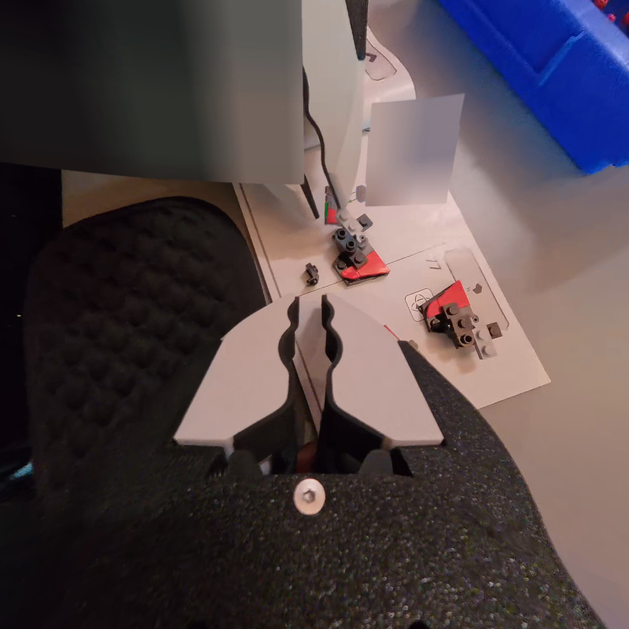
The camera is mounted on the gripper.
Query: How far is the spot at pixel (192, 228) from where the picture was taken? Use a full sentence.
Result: Seen from the camera, the spot at pixel (192, 228) lies at a depth of 147 millimetres.
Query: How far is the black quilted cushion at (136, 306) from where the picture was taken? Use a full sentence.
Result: Seen from the camera, the black quilted cushion at (136, 306) lies at a depth of 139 millimetres.
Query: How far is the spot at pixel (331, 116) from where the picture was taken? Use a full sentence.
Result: Seen from the camera, the spot at pixel (331, 116) lies at a depth of 111 millimetres.
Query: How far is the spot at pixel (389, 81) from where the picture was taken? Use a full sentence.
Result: Seen from the camera, the spot at pixel (389, 81) lies at a depth of 163 millimetres.
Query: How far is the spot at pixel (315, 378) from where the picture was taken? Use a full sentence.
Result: Seen from the camera, the spot at pixel (315, 378) lies at a depth of 146 millimetres.
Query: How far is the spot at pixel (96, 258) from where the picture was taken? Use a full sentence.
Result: Seen from the camera, the spot at pixel (96, 258) lies at a depth of 144 millimetres.
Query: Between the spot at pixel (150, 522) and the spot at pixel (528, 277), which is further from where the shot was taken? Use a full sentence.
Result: Between the spot at pixel (528, 277) and the spot at pixel (150, 522), the greater distance from the camera belongs to the spot at pixel (528, 277).
